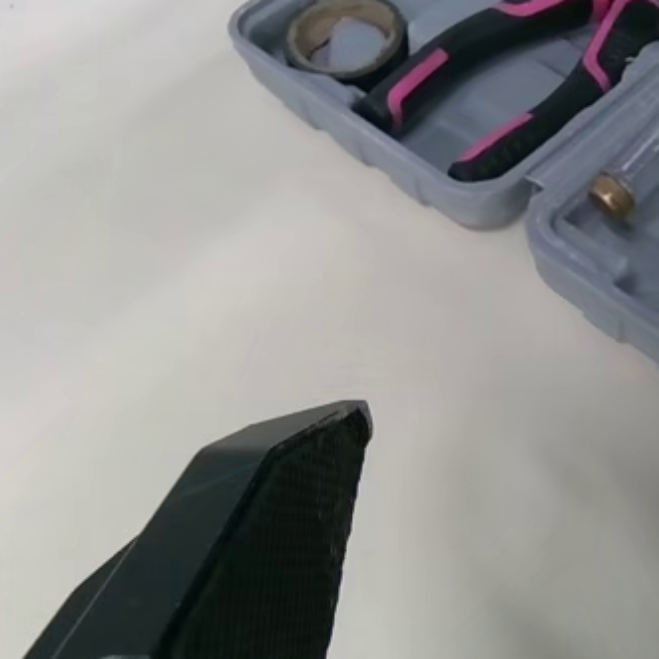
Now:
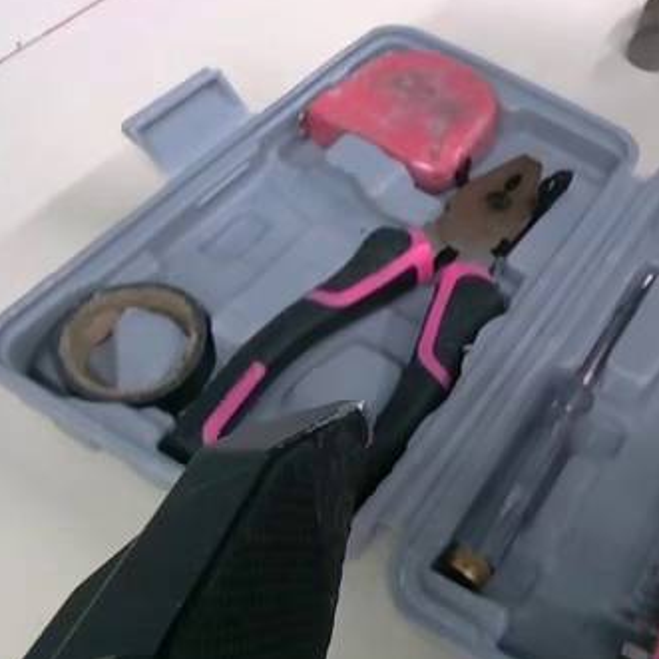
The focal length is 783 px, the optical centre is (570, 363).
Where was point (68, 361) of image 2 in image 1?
[293, 45]
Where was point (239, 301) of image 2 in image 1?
[435, 9]
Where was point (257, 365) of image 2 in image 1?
[441, 51]
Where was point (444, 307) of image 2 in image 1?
[612, 24]
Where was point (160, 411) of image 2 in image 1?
[357, 88]
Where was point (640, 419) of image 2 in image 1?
out of view
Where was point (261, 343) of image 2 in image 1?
[448, 38]
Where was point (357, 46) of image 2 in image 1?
out of view
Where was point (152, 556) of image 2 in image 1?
on the gripper
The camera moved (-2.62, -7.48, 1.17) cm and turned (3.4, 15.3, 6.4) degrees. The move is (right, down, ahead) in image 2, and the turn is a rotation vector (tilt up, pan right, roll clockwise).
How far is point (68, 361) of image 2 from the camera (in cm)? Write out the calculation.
Same point in image 1: (293, 45)
Lens distortion: too large to triangulate
Depth by eye ≈ 21.3 cm
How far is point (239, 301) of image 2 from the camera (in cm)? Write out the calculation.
Same point in image 1: (435, 9)
Lens distortion: small
Corrected for the turn = (435, 9) rotated by (-3.4, -15.3, -6.4) degrees = (170, 64)
Disparity in y = 64 - 301 = -237 px
Pixels from centre = 64 - 363 = -299 px
Depth = (focal length · move down - pixels from centre · move ahead) / disparity = (783 · (-7.48) - (-299) · 1.17) / (-237) = (-5856.84 - (-349.83)) / (-237) = -5507.01 / (-237) = 23.2 cm
